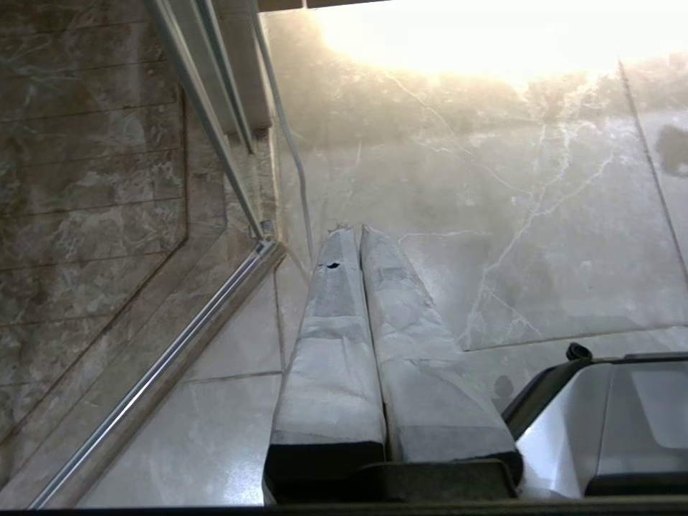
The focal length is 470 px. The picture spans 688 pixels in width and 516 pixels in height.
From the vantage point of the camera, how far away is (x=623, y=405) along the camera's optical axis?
40.2cm

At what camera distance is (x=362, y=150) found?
28.24 inches

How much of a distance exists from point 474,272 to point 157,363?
0.451 metres

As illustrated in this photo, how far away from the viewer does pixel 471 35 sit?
780mm

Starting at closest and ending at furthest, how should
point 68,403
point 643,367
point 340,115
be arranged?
point 643,367, point 68,403, point 340,115

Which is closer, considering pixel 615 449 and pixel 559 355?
pixel 615 449

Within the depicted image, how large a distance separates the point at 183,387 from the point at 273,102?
41.9 centimetres

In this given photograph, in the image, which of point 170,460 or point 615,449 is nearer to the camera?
point 615,449

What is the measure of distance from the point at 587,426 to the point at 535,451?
0.164ft

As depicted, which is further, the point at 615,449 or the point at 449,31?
the point at 449,31

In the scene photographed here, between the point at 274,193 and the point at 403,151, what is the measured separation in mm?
211

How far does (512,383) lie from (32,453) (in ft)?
2.068

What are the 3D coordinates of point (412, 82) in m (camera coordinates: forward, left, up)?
(0.752, -0.108, 0.280)

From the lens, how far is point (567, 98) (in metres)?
0.753

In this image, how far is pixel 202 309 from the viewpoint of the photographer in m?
0.605

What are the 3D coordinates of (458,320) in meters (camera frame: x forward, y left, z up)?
(0.654, -0.158, -0.088)

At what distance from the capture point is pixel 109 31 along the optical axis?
0.715m

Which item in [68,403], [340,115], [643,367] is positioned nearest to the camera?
[643,367]

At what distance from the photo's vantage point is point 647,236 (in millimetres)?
697

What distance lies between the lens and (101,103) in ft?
2.262

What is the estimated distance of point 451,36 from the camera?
0.778 m

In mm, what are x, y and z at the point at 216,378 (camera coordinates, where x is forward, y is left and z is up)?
(611, 172, -163)

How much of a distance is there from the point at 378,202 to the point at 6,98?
592 millimetres
